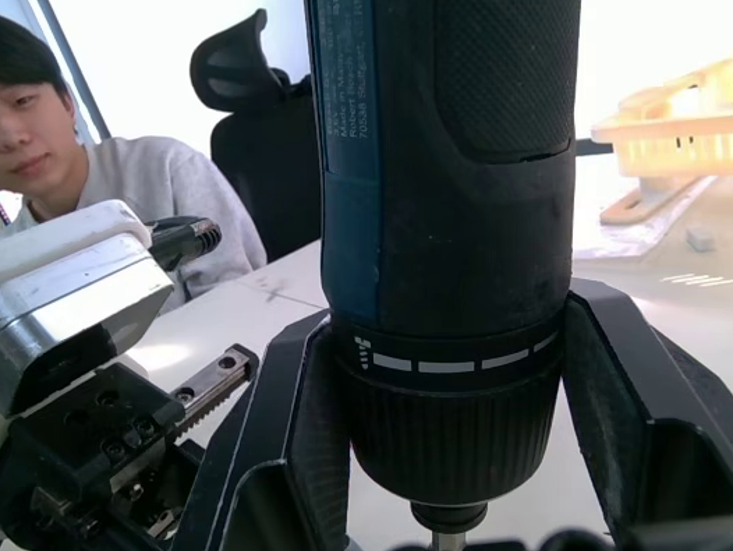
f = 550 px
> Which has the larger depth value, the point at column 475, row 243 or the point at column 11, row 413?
point at column 11, row 413
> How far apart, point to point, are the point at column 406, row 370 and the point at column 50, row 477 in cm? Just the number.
10.1
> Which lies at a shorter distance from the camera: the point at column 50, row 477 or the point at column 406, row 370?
point at column 406, row 370
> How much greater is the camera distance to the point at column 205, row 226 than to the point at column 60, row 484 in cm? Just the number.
3.4
